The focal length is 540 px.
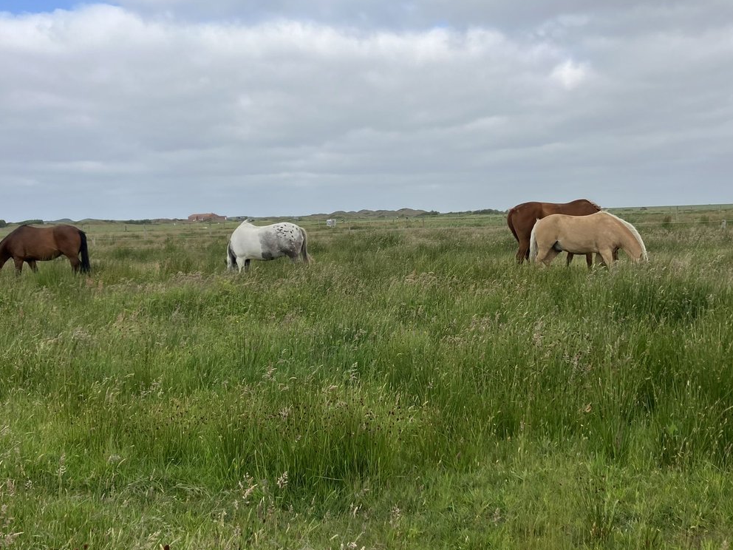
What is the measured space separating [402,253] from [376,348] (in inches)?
420

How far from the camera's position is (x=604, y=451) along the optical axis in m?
3.60

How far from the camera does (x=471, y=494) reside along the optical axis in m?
3.24

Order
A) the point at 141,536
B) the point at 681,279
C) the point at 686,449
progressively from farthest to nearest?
1. the point at 681,279
2. the point at 686,449
3. the point at 141,536

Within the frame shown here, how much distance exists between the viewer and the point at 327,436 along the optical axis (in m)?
3.62

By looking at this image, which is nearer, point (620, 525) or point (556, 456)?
point (620, 525)

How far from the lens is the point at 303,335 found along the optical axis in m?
6.09

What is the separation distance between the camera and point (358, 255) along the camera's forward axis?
16.7 meters

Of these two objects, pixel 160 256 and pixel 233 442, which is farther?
pixel 160 256

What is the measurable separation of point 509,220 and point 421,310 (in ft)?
29.0

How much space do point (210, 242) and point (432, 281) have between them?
852 inches

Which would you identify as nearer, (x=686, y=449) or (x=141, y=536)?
(x=141, y=536)

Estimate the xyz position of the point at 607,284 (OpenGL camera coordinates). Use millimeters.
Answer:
(3277, -132, -7363)

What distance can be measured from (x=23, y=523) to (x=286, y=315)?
478 centimetres

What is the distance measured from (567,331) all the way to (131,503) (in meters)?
4.20

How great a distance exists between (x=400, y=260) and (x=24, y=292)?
8.40m

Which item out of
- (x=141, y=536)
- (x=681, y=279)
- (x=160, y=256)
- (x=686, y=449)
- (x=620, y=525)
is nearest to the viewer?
(x=141, y=536)

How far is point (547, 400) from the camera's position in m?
4.20

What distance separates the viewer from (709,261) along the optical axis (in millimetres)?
10380

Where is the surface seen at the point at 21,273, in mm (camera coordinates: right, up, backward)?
(-8743, 31, -13453)

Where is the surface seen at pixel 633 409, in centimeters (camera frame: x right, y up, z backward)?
(200, -100, -409)

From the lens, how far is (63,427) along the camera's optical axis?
13.0 ft

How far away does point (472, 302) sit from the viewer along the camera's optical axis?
7.11m
